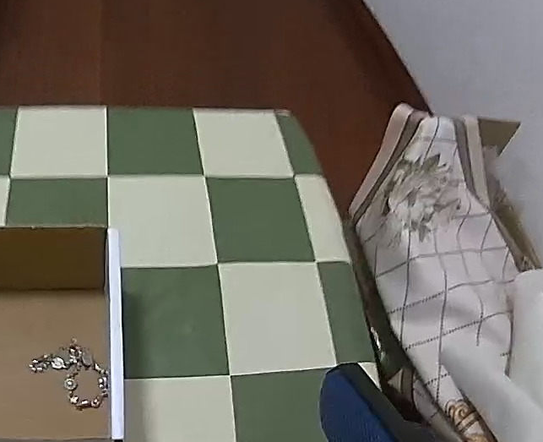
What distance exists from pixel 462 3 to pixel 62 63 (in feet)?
3.076

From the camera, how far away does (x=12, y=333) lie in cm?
29.8

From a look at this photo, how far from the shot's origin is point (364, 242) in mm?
805

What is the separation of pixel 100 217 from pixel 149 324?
92 mm

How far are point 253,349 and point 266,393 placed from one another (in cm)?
3.1

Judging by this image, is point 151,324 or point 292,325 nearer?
point 151,324

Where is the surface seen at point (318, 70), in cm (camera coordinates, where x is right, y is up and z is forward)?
(13.9, 38.8, 133.6)

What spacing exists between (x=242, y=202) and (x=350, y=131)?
0.863 meters

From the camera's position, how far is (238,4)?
1440 mm

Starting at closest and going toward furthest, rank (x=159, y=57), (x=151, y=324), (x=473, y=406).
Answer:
(x=151, y=324)
(x=473, y=406)
(x=159, y=57)

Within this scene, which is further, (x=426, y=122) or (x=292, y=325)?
(x=426, y=122)

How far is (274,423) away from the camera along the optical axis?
318 millimetres

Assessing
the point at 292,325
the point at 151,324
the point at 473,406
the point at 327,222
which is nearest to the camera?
the point at 151,324

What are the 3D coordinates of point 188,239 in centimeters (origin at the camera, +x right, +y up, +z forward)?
(-6.1, -1.4, 37.8)

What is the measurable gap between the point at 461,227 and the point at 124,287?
0.608 meters

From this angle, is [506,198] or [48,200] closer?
[48,200]

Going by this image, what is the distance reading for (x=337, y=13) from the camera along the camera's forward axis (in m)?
1.554

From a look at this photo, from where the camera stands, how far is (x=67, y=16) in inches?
48.63

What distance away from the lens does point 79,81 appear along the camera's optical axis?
43.26 inches

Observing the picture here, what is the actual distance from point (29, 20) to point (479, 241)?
1.176 m

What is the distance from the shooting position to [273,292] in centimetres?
37.2

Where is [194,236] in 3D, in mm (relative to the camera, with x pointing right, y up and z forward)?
(-57, -11, 381)

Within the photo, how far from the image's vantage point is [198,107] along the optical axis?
1138mm
